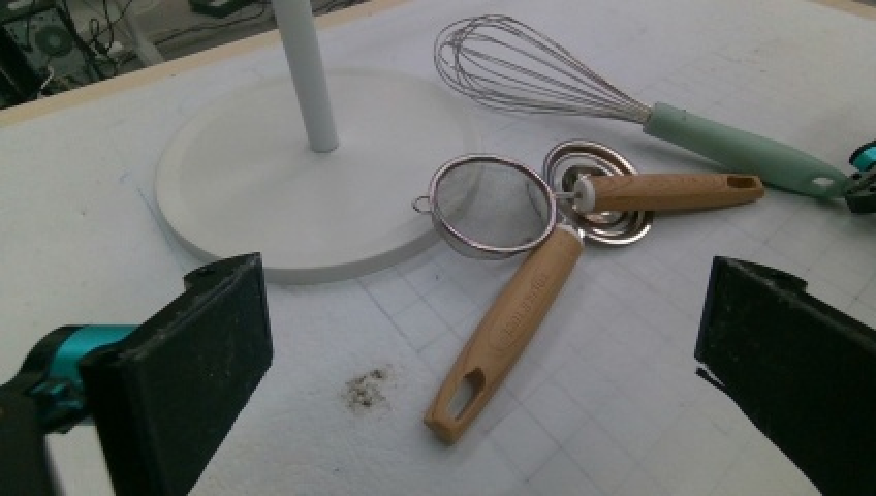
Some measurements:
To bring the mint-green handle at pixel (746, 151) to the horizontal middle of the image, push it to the left.
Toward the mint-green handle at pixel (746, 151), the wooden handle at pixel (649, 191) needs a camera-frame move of 8 cm to the right, 3 cm up and 3 cm forward.
